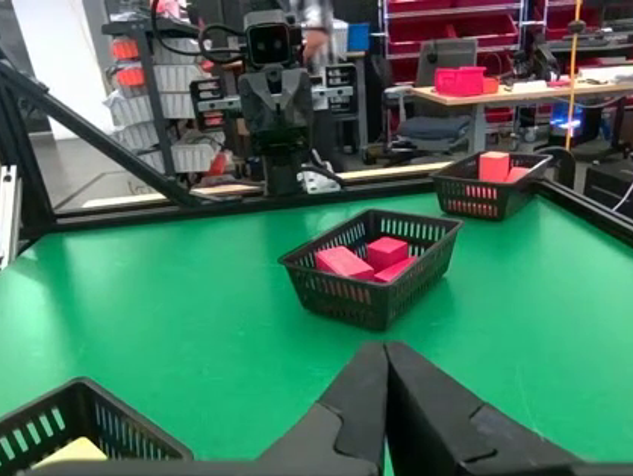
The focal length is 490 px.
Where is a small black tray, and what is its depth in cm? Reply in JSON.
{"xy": [367, 303], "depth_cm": 39.1}
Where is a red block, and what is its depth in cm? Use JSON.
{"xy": [339, 263], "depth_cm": 42.2}
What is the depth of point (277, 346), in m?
0.399
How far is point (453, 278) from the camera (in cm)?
48.6
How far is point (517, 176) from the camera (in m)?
0.641
